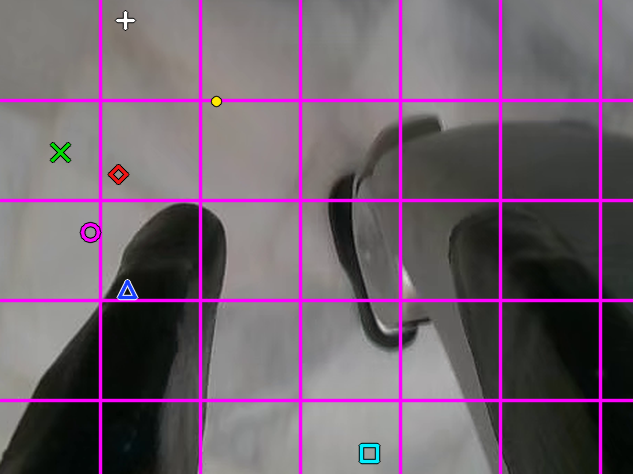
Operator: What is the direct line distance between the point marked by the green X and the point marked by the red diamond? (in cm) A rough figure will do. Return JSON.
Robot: {"estimate_cm": 7}
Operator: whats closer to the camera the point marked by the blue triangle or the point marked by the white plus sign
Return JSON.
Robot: {"estimate": "point marked by the blue triangle"}
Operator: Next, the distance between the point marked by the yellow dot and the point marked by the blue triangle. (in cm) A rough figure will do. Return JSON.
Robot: {"estimate_cm": 53}
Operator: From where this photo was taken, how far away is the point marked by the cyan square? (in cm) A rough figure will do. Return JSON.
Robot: {"estimate_cm": 63}
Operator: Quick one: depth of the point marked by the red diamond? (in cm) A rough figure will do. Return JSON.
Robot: {"estimate_cm": 58}
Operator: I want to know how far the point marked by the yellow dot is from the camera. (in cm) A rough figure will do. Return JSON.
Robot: {"estimate_cm": 57}
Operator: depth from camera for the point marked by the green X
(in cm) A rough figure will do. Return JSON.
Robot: {"estimate_cm": 58}
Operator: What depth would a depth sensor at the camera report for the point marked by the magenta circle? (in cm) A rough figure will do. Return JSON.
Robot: {"estimate_cm": 59}
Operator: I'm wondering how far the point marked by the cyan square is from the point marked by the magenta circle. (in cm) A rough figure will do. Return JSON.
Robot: {"estimate_cm": 39}
